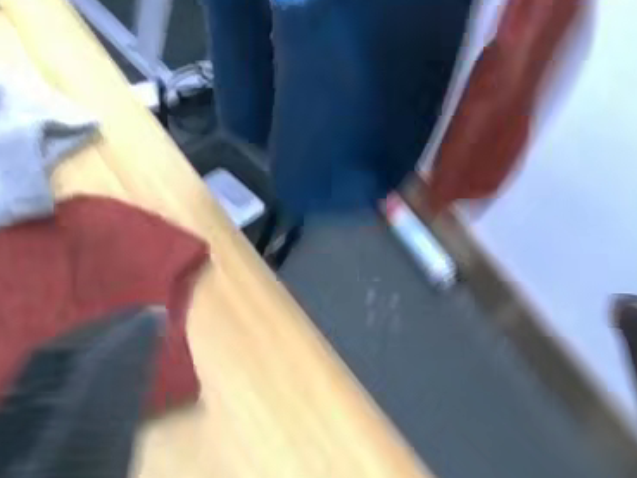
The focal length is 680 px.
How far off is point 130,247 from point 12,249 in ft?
0.15

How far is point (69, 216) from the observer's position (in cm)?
28.0

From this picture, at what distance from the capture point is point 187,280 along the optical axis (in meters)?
0.28

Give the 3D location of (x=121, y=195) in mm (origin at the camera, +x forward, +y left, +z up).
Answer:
(300, 87, 19)

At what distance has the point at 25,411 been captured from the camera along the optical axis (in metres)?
0.07

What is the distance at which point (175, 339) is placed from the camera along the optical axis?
0.26 m

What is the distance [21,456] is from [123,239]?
223 mm

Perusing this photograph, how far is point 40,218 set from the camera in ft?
0.91

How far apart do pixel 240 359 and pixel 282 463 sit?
4.4cm

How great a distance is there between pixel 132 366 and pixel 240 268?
0.671 feet

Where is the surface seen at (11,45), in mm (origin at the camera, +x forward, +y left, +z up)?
(335, 152, 96)

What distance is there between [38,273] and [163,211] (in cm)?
6.3

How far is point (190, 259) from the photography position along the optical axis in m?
0.28

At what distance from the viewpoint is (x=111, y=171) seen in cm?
30.6

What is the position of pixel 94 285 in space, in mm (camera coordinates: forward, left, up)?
(263, 87, -18)

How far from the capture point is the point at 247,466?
24.0 centimetres

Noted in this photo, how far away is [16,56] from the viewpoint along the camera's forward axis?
1.088ft

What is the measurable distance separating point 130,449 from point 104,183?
227 millimetres
